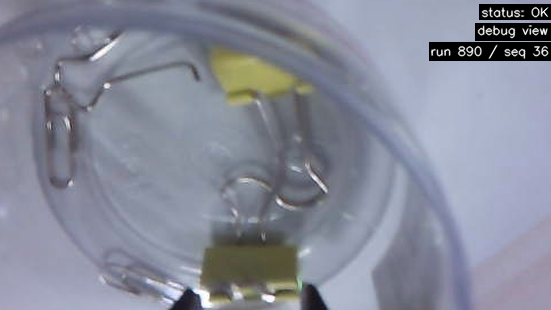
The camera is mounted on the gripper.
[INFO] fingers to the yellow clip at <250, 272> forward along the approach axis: 35mm.
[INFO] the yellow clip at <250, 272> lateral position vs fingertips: 5mm left.
